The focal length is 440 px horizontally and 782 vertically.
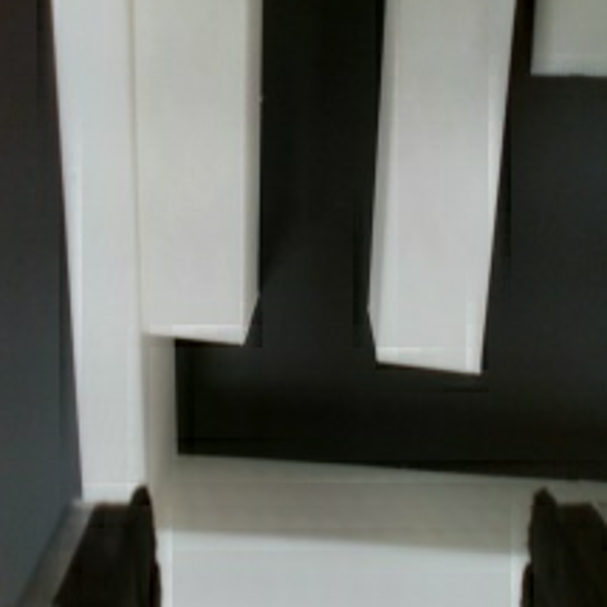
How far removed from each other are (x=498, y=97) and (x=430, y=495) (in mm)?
82

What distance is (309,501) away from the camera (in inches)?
6.24

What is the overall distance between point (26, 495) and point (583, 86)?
22.5cm

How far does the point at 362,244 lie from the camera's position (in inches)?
6.30

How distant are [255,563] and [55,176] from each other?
10.5 cm

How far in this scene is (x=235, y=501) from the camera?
15.8 centimetres

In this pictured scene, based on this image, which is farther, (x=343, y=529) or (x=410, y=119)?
(x=343, y=529)

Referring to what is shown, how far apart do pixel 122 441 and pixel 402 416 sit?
9.8 cm

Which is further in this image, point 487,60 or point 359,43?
point 359,43

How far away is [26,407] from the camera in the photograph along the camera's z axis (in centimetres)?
17.7

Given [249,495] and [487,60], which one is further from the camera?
[249,495]

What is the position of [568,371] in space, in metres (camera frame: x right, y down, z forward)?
(0.098, 0.014, 0.163)

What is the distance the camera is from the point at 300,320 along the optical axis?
16.6cm

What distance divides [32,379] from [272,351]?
9.3 cm

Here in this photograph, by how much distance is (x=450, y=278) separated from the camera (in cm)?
13.0

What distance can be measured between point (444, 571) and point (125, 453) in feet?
0.341

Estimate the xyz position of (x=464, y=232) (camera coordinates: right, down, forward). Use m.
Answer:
(0.046, -0.011, 0.127)

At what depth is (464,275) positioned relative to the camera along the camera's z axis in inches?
5.09

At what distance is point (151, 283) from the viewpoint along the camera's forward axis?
0.134m

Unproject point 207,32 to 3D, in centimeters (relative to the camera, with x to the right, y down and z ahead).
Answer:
(-2.6, -4.2, 12.2)

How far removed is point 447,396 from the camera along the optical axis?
167mm
